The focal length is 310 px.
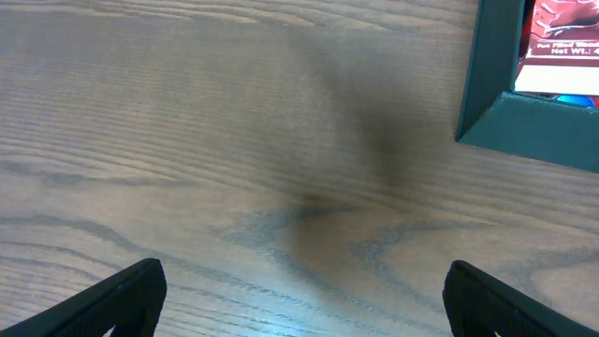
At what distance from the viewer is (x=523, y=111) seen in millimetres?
192

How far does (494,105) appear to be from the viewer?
0.20m

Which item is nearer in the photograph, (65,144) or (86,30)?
(65,144)

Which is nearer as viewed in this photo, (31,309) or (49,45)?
(31,309)

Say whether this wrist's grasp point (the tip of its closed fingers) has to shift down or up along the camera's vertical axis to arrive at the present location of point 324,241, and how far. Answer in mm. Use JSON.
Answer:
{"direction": "down", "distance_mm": 25}

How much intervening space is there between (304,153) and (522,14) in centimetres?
18.2

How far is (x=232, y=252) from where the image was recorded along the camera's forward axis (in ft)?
0.82

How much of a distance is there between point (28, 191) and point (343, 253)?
0.30m

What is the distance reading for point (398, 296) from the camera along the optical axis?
0.23 metres

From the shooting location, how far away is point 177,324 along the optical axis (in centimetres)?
23.7

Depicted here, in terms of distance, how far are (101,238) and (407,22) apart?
35.0cm

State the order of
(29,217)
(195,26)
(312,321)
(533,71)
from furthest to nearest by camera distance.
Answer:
(195,26) → (29,217) → (312,321) → (533,71)

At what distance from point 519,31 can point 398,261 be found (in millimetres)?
178

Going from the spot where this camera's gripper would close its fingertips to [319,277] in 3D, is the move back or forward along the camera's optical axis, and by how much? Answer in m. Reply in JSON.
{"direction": "forward", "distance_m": 0.142}

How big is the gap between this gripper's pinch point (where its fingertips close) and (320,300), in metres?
0.15

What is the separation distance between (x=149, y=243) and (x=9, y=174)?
0.555 feet

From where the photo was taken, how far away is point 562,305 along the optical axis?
21.4 cm

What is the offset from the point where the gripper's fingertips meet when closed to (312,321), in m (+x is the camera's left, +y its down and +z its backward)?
(-0.009, 0.081, -0.132)

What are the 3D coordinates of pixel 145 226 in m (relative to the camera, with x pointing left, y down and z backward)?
(0.137, 0.050, -0.264)

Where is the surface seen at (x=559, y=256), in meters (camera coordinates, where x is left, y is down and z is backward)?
(-0.191, 0.065, -0.223)

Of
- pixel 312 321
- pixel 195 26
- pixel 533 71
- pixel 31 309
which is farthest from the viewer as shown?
pixel 195 26

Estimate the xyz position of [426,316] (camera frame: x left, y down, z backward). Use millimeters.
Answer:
(-91, 108, -221)

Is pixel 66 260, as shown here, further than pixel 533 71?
Yes

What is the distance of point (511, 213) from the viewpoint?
0.24m

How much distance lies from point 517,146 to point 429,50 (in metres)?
0.12

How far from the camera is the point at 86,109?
0.31 m

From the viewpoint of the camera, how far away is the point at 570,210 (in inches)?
9.14
